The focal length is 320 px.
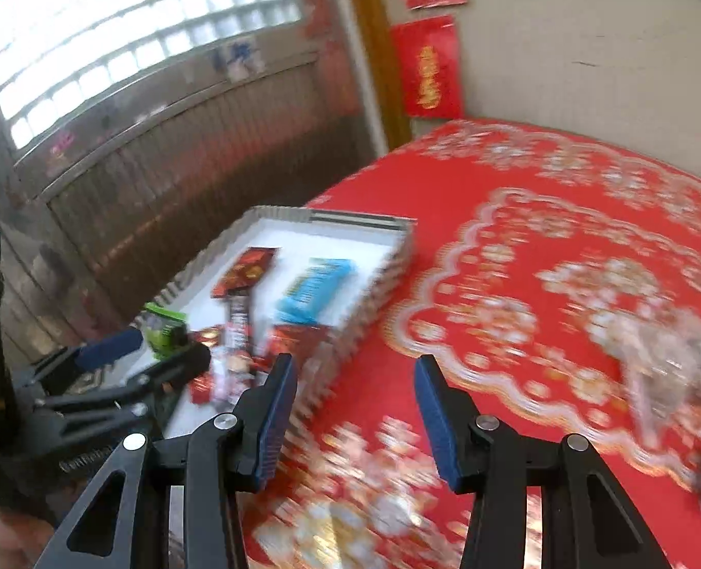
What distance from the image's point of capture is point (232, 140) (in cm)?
53.1

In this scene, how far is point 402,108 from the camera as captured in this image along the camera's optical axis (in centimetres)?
72.6

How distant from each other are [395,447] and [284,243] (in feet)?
0.877

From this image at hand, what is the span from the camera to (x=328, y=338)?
0.208 meters

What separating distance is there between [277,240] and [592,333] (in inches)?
13.81

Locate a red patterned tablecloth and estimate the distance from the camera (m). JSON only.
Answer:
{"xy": [563, 270], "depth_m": 0.244}

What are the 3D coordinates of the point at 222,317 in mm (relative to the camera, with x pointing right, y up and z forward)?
(-132, -33, 305)

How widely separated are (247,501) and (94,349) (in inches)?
5.73

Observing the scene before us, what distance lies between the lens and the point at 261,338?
0.886 ft

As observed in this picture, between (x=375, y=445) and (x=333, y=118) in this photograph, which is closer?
(x=375, y=445)

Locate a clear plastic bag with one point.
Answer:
(686,357)

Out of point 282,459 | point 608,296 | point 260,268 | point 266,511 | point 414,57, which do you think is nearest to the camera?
point 266,511

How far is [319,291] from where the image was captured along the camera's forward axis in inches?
10.54

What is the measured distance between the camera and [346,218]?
1.077 feet

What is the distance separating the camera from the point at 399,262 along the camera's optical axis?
27.4cm

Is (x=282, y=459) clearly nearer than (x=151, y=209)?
Yes

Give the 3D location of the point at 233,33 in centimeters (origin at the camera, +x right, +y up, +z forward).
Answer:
(-22.3, 47.6, 42.8)

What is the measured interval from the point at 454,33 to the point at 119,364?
827 mm

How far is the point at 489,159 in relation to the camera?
1.428 feet
